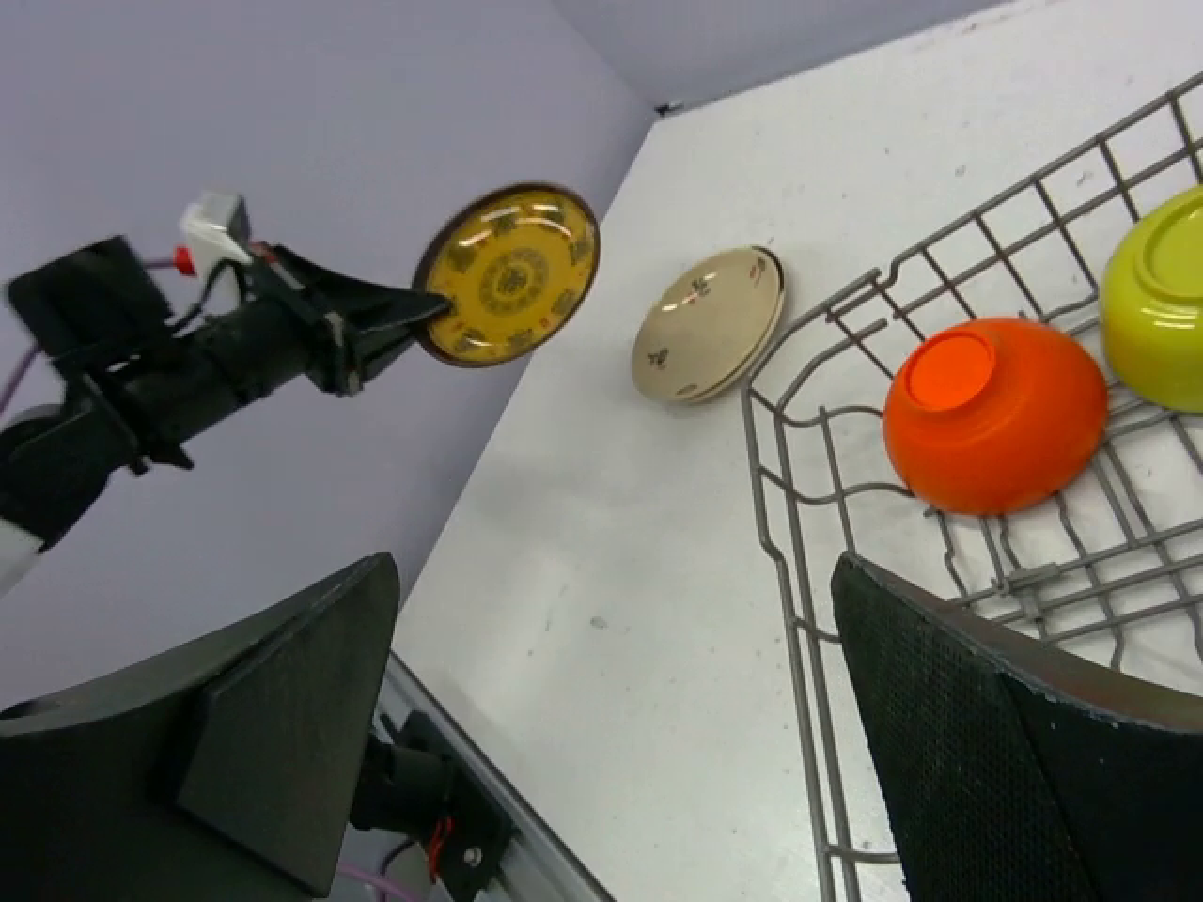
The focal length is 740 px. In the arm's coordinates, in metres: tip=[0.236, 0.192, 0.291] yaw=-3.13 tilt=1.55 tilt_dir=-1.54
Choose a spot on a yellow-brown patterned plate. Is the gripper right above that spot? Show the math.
Yellow-brown patterned plate: pixel (515, 258)
Where the gripper would land: (1092, 800)
Gap right in the image: about -0.179 m
Gap up in the image: about 0.348 m
Image right, in the arm's axes = (cos(yaw), sin(yaw)) = (cos(-3.13), sin(-3.13)) = (-1.000, -0.012)
Image up, in the arm's axes = (-sin(yaw), cos(yaw)) = (0.012, -1.000)
Move = gap right * image right + gap up * image up = -0.179 * (-1.000, -0.012) + 0.348 * (0.012, -1.000) = (0.183, -0.346) m
Target = tip + move = (0.236, 0.192) + (0.183, -0.346) = (0.419, -0.154) m
Distance to move = sqrt(0.183^2 + (-0.346)^2) = 0.391 m
Lined up (within 0.02 m)? 0.391 >= 0.02, so no
